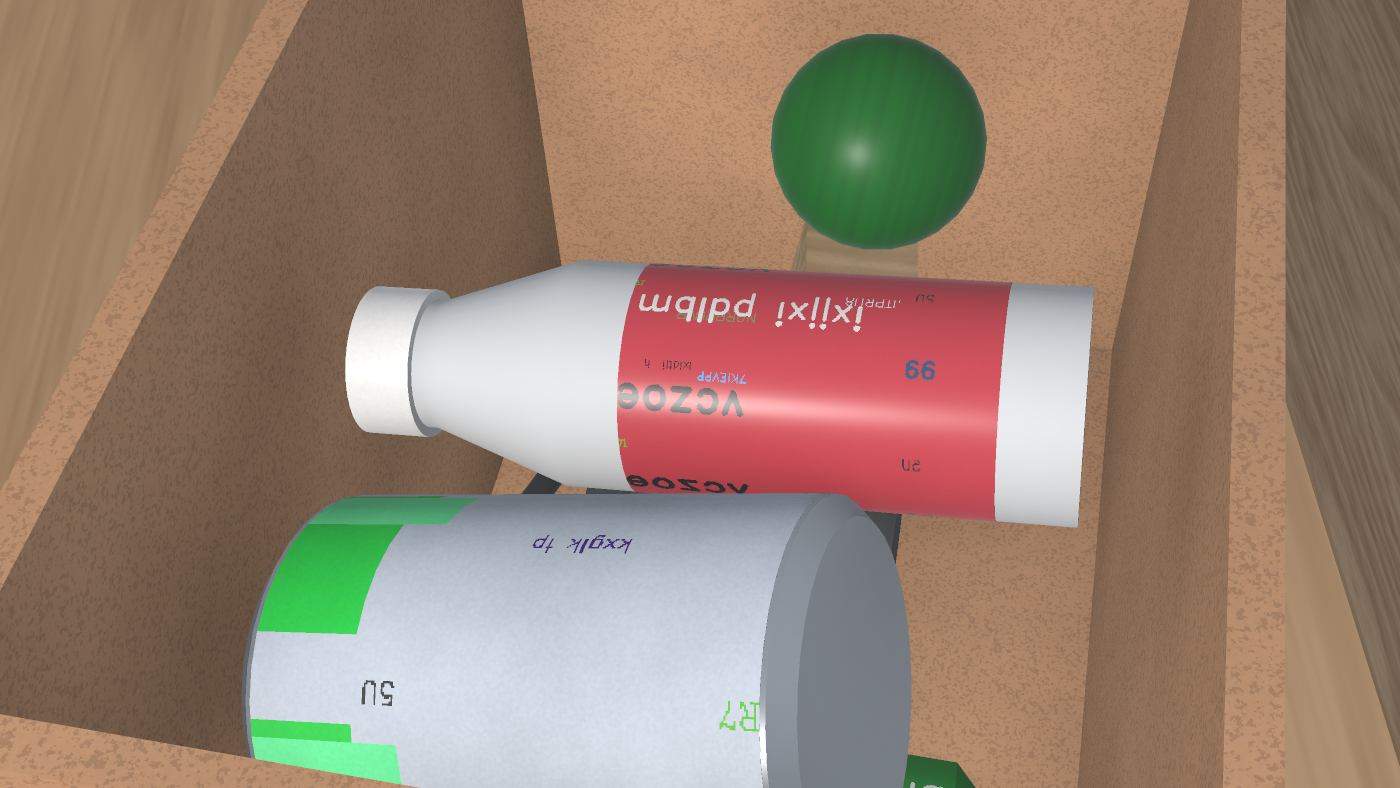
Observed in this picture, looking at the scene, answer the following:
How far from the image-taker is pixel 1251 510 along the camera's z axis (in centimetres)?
27.2

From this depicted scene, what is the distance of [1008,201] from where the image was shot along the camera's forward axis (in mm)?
531

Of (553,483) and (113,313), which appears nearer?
(113,313)

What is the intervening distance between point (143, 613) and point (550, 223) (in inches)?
10.80

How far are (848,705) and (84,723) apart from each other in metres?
0.132

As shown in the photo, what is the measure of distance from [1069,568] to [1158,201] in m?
0.114

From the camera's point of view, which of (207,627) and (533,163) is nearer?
(207,627)

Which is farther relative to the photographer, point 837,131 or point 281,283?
point 837,131

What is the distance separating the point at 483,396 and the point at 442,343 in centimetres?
1.4

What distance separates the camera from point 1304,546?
1.727 feet

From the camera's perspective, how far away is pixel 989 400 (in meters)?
0.313

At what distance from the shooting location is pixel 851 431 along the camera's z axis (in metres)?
0.320

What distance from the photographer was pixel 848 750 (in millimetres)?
311

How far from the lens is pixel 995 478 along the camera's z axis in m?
0.318

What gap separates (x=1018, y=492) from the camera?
12.55 inches

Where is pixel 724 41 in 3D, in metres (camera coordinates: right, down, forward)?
(0.007, -0.100, 0.504)

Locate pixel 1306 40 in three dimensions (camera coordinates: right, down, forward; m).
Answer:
(0.620, -0.361, 1.808)
